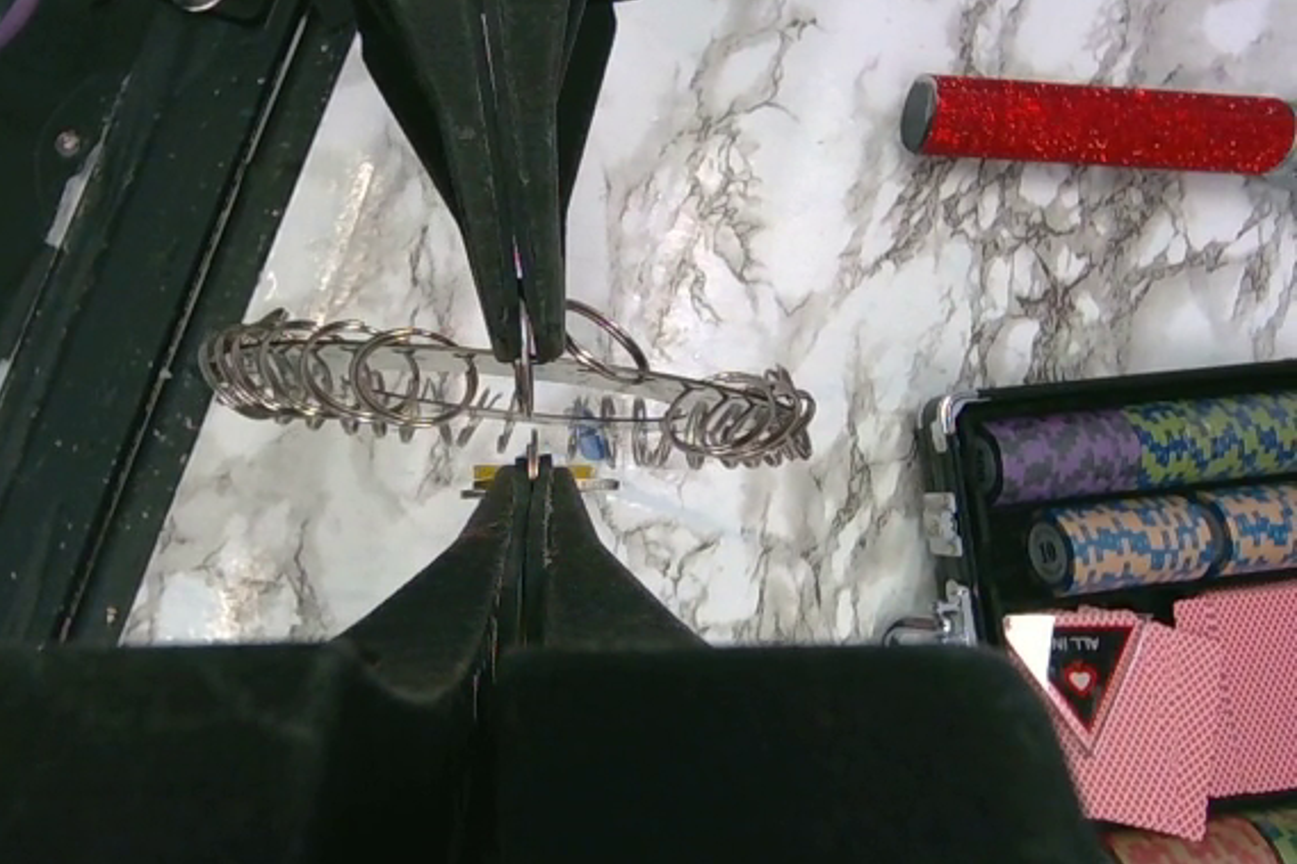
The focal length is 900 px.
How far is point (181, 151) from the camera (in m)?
0.434
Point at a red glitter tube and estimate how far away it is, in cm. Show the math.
Pixel: (956, 117)
Edge pixels: (1097, 163), (1103, 88)
Size in pixels = sqrt((1103 - 1097)**2 + (163 - 88)**2) = 75 px
Physical size ~ 3.6 cm
Distance = focal length * physical size / size in pixels = 900 * 3.6 / 75 = 43.2 cm
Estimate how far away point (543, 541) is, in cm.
11.0
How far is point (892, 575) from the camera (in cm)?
43.2
